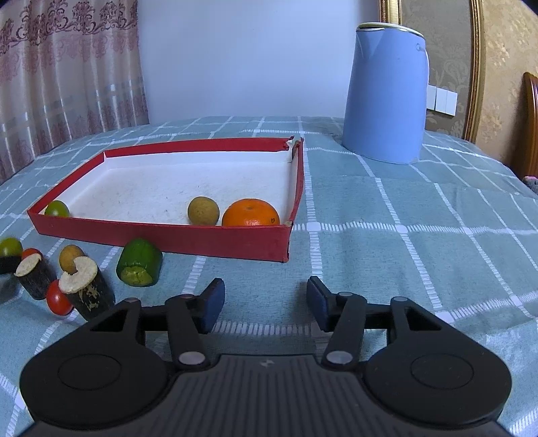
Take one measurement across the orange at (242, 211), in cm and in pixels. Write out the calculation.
Physical span ≈ 4.1 cm
Opposite edges: (224, 212), (276, 211)
Span in the image = sqrt((276 - 224)^2 + (212 - 211)^2) = 52 px
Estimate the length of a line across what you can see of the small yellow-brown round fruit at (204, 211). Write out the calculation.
Physical span ≈ 2.8 cm
Opposite edges: (187, 211), (219, 211)
Span in the image = 219 - 187 = 32 px
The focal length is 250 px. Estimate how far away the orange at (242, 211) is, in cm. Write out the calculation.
Depth = focal length * physical span / span in the image = 250 * 4.1 / 52 = 19.7 cm
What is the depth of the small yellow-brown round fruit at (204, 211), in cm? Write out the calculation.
Depth = focal length * physical span / span in the image = 250 * 2.8 / 32 = 21.9 cm
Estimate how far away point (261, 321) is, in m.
0.148
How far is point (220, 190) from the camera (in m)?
0.282
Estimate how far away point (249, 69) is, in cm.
95.4
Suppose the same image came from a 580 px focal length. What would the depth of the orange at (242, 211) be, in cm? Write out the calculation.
Depth = focal length * physical span / span in the image = 580 * 4.1 / 52 = 45.7 cm
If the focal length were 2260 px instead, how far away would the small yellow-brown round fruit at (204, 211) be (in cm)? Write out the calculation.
Depth = focal length * physical span / span in the image = 2260 * 2.8 / 32 = 197.8 cm
